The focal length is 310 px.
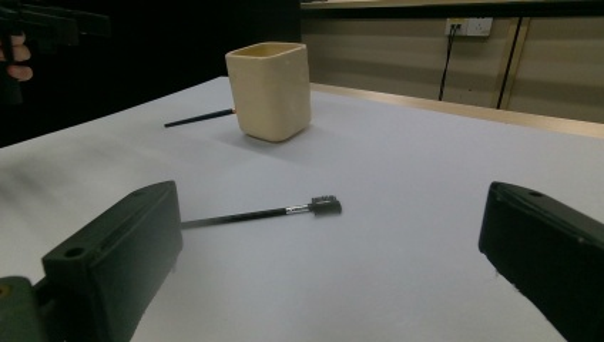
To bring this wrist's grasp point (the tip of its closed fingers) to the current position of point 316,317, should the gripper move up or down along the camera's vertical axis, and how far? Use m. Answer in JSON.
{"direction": "down", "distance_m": 0.085}

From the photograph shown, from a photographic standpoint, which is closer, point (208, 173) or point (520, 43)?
point (208, 173)

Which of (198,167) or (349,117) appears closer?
(198,167)

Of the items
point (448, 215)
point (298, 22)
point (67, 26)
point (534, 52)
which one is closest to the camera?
point (448, 215)

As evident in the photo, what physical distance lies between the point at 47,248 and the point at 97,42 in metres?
0.741

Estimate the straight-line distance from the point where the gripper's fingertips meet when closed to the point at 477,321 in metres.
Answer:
0.143

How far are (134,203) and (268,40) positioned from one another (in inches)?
53.46

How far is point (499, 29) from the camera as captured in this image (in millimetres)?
1205

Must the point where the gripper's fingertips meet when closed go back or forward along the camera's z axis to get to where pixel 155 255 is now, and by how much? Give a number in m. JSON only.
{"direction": "back", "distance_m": 0.034}

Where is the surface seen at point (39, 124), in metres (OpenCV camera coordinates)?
(-0.637, -0.111, 0.746)

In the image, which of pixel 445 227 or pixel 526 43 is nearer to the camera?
pixel 445 227

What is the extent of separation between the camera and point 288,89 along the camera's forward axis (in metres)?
0.374

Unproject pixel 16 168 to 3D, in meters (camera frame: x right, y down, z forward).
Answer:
(-0.382, -0.002, 0.411)

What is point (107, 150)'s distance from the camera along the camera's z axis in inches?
17.14

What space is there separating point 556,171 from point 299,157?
0.849ft

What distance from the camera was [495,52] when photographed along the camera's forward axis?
1.247 metres

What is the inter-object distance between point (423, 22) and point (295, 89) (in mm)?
1232

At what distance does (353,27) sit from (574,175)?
144.7 centimetres

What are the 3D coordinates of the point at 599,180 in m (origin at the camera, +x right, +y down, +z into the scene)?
(0.270, 0.009, 0.280)

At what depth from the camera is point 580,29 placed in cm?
108.1

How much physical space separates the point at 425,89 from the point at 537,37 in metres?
0.450

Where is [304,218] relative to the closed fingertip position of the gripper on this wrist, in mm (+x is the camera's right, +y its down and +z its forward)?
(-7, 36, 162)

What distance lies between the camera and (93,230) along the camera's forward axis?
0.218ft

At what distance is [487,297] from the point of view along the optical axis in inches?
7.59

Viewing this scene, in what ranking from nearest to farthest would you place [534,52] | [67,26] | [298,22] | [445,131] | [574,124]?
[67,26] < [445,131] < [574,124] < [534,52] < [298,22]

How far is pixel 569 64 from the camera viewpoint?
1.142 meters

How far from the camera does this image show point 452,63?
135.7cm
